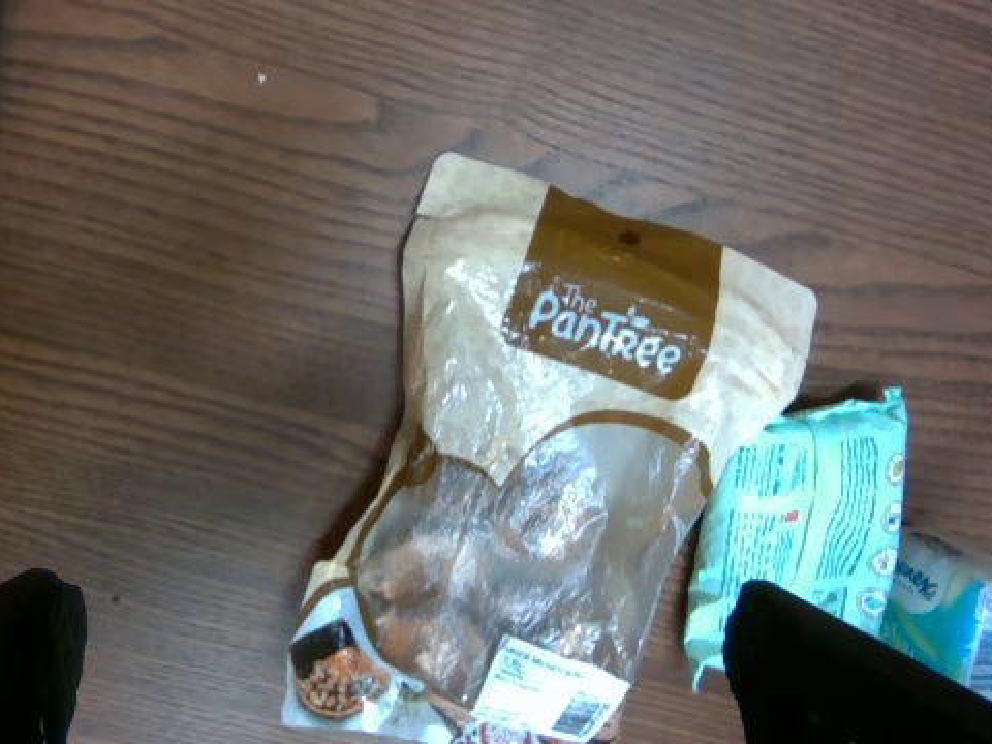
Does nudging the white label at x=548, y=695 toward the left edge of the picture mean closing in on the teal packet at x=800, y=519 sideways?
No.

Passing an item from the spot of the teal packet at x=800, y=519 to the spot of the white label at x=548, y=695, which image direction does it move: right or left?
Left.

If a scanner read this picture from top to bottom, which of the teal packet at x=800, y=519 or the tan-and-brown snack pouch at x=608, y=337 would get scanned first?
The tan-and-brown snack pouch.

